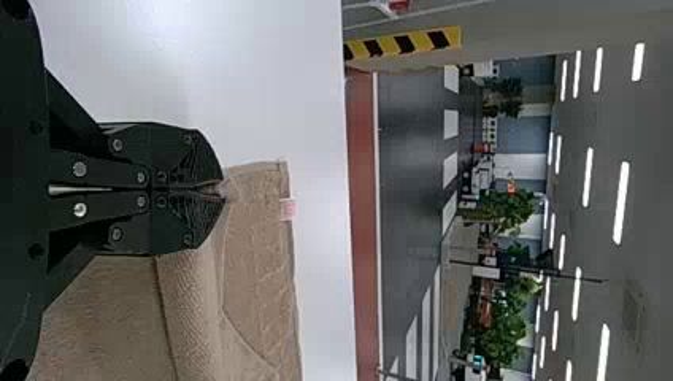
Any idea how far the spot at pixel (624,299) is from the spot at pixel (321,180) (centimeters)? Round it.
615
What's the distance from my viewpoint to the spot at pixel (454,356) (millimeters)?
7490
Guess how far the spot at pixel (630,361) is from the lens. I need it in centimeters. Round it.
449
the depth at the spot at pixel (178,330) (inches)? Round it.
10
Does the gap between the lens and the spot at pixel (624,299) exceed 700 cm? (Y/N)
N
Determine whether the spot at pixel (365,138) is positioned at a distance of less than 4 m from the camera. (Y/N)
Y
